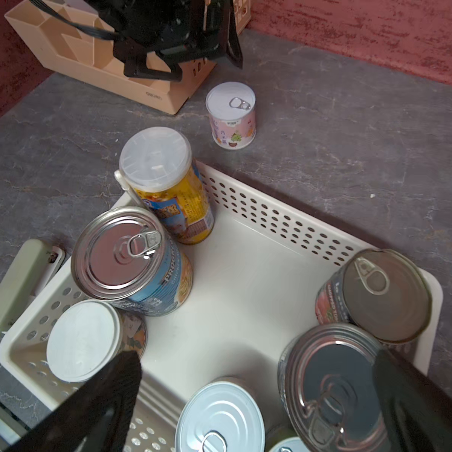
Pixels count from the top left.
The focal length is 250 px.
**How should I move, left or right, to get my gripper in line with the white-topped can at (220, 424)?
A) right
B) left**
B

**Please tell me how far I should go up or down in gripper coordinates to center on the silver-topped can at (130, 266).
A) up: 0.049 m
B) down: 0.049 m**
B

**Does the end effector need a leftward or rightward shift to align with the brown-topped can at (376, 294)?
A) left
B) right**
B

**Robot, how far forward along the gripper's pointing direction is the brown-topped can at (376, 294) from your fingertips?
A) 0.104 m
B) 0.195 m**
A

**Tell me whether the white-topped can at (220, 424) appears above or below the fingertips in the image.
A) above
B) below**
B

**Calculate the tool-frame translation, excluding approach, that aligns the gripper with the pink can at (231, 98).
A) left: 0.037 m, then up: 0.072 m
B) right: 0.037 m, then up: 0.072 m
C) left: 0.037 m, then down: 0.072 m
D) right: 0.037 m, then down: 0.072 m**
A

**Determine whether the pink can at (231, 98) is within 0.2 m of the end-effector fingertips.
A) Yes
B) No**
B

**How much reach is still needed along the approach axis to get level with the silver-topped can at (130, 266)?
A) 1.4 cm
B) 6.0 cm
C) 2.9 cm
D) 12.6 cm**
D

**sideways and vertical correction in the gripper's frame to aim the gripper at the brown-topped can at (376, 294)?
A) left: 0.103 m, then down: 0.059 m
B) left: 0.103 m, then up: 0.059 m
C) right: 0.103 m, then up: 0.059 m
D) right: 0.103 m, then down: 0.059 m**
D

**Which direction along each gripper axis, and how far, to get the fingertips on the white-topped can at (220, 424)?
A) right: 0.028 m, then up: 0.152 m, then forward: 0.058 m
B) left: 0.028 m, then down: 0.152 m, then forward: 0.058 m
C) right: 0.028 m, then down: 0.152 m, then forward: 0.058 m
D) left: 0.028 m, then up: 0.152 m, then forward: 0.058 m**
B

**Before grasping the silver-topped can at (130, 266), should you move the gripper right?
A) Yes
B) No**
B

